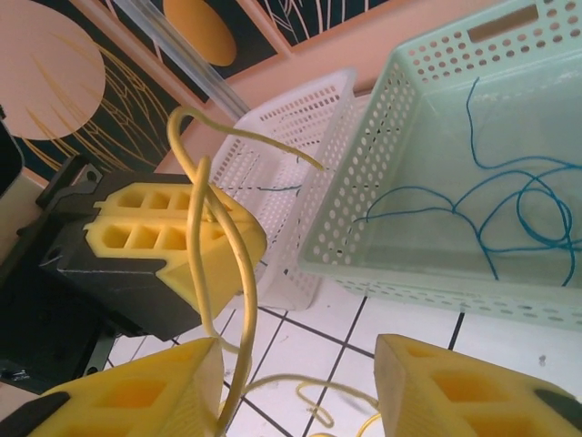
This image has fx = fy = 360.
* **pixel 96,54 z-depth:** 72.4 centimeters
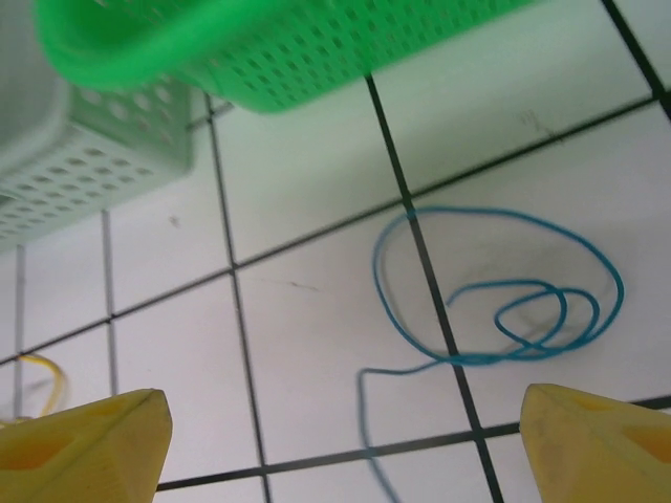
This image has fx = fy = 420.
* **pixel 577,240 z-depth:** 15.2 centimeters
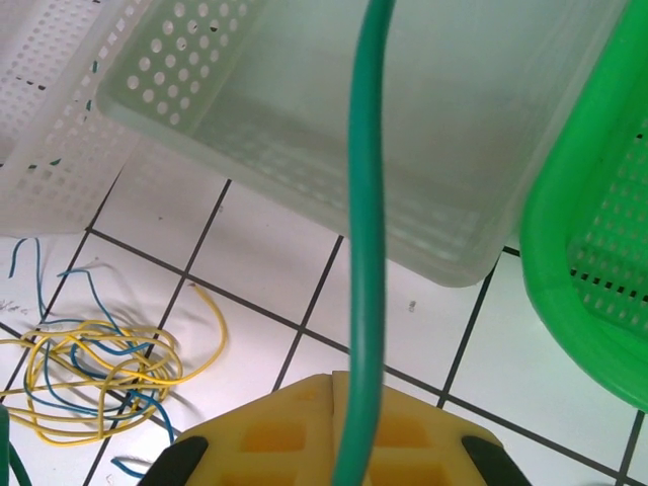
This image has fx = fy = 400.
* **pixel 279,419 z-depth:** 7.1 centimeters
